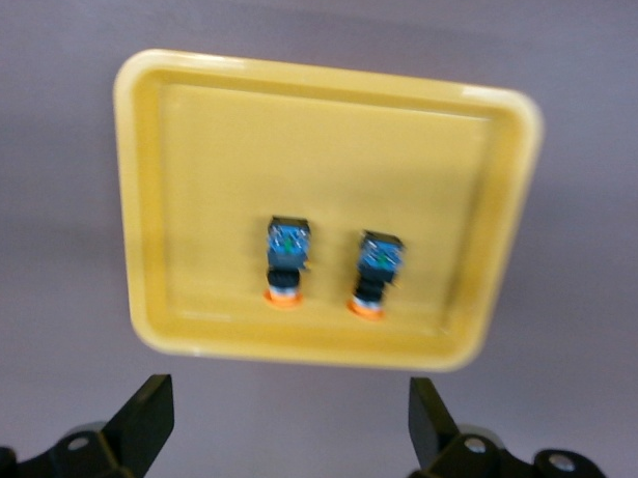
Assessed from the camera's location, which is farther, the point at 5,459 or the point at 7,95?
the point at 7,95

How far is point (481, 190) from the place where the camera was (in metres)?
0.36

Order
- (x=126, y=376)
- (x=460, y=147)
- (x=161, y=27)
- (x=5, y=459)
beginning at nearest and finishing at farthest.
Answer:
(x=5, y=459) < (x=161, y=27) < (x=460, y=147) < (x=126, y=376)

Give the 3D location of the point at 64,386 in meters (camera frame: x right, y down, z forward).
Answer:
(-0.273, 0.159, 0.429)

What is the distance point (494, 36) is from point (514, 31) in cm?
1.6

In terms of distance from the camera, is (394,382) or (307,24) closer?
(307,24)

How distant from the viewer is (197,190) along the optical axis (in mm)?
358

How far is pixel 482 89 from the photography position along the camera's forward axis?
12.39 inches

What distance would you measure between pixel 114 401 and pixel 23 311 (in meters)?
0.13

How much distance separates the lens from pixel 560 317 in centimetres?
41.3

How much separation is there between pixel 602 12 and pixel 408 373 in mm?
370

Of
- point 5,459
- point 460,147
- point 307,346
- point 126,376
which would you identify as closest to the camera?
point 5,459

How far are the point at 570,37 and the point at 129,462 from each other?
0.40 m

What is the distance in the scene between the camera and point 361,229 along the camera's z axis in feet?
1.23

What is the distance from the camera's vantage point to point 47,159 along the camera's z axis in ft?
1.13

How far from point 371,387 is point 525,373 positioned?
0.559ft

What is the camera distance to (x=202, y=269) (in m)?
0.39

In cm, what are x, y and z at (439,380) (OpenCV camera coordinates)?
(13.2, 15.5, 43.7)

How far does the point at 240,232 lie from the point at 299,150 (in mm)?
94

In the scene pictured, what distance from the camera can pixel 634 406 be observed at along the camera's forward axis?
0.46 m

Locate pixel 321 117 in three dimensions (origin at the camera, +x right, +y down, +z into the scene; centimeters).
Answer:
(0.2, -10.2, 33.9)

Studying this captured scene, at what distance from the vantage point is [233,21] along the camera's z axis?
1.023ft

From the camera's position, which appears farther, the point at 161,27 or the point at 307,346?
the point at 307,346
